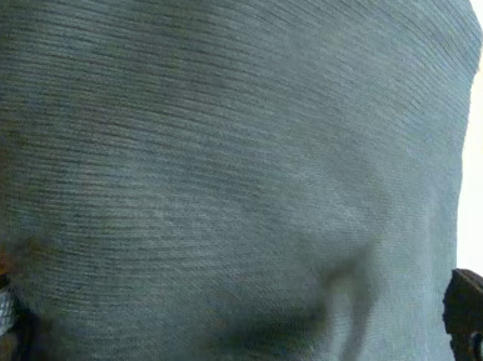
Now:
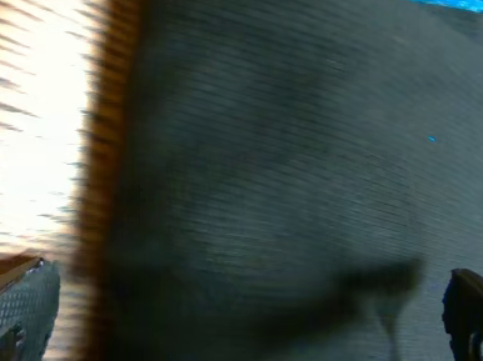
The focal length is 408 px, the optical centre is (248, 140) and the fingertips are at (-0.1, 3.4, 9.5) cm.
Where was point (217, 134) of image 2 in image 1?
[86, 76]
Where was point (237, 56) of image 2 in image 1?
out of view
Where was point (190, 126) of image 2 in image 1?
[53, 69]
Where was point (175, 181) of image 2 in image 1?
[40, 136]
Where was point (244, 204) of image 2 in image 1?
[126, 156]
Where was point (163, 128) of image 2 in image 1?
[20, 73]
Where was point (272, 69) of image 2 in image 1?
out of view
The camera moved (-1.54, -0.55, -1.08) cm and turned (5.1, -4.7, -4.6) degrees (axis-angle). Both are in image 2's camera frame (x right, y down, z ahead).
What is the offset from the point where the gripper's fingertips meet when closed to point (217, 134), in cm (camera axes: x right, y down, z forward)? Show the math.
Same point in image 1: (86, 76)
Lens distortion: small
Corrected for the turn = (86, 76) rotated by (-5.1, 4.7, 4.6) degrees = (129, 103)
Shift in x = 129 − 217 = -88 px
Pixels from centre = 129 − 248 = -119 px
Depth = (focal length × move right − pixels from centre × move ahead) ÷ shift = (408 × (-1.54) − (-119) × (-1.08)) ÷ (-88) = (-628.32 − 128.52) ÷ (-88) = -756.84 ÷ (-88) = 8.6 cm
Right of the camera = (x − centre x) × depth ÷ focal length = (217 − 248) × 8.6 ÷ 408 = -0.7 cm
Down from the camera = (y − centre y) × depth ÷ focal length = (134 − 140) × 8.6 ÷ 408 = -0.1 cm
From the fingertips = (right, down, depth) − fingertips = (-0.7, -0.1, 8.6) − (-0.1, 3.4, 9.5) = (-0.6, -3.5, -0.9) cm
Between the fingers? no
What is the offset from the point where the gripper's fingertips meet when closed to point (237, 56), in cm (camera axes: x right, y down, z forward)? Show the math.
Same point in image 1: out of view, so can't triangulate
Depth by eye ≈ 8.7 cm
Right of the camera = (x − centre x) × depth ÷ focal length = (237 − 248) × 8.7 ÷ 408 = -0.2 cm
Down from the camera = (y − centre y) × depth ÷ focal length = (56 − 140) × 8.7 ÷ 408 = -1.8 cm
From the fingertips = (right, down, depth) − fingertips = (-0.2, -1.8, 8.7) − (-0.1, 3.4, 9.5) = (-0.1, -5.2, -0.8) cm
Between the fingers? no
